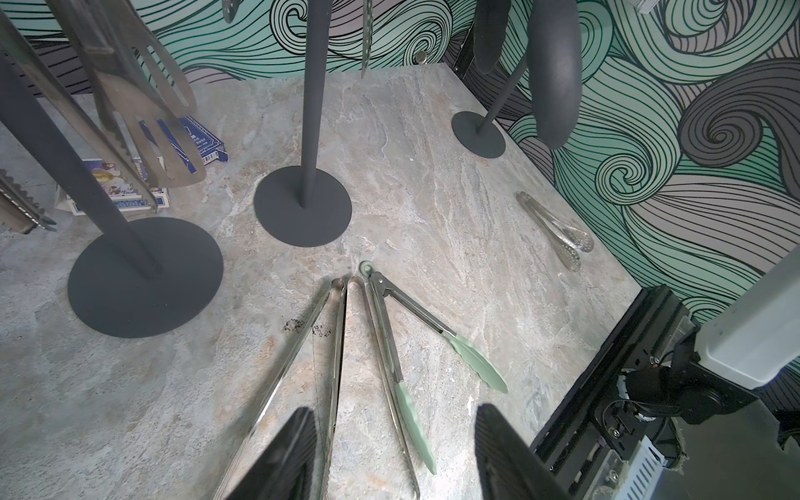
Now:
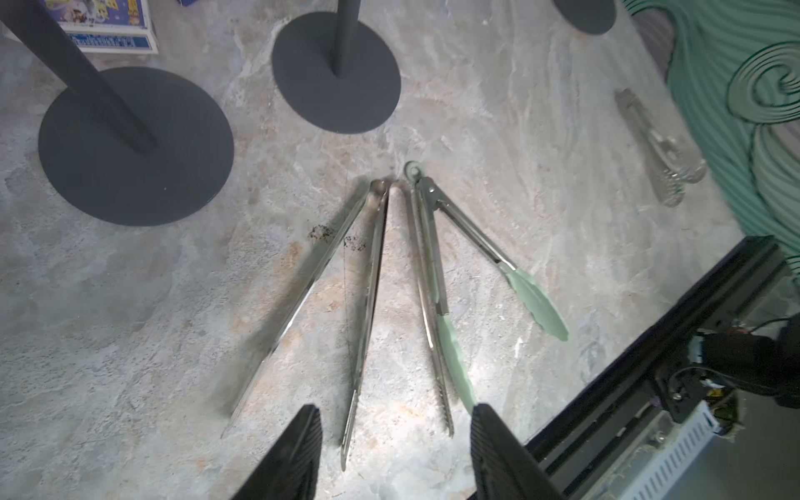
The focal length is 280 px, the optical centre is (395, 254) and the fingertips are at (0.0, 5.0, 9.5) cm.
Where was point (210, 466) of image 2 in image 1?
out of view
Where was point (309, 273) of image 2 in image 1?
[283, 360]
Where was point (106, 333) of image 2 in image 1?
[102, 436]
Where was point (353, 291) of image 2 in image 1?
[322, 372]
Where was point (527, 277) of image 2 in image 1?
[466, 341]
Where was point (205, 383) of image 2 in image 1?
[189, 473]
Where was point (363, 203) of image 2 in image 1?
[327, 298]
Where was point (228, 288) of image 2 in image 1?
[214, 381]
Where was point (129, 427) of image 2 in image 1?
out of view
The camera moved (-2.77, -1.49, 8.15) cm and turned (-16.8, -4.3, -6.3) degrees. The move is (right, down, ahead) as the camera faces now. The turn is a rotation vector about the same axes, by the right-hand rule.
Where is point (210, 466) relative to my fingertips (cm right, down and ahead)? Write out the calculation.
Same point in image 1: out of view, so can't triangulate
Estimated depth ~ 22.6 cm
Right of the camera ~ -14.9 cm
Down from the camera ~ 16.0 cm
Offset = (right, down, depth) - fingertips = (-14.9, 16.0, 22.6) - (0.0, 5.0, 9.5) = (-14.9, 11.0, 13.1) cm
Between the fingers? no
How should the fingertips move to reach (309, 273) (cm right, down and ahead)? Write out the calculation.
Same point in image 1: (283, 360)
Lens distortion: small, but non-square pixels can throw off triangulation
Estimated depth ~ 27.3 cm
Right of the camera ~ -8.3 cm
Down from the camera ~ 1.6 cm
Offset = (right, down, depth) - fingertips = (-8.3, 1.6, 27.3) - (0.0, 5.0, 9.5) = (-8.3, -3.4, 17.8) cm
Between the fingers? no
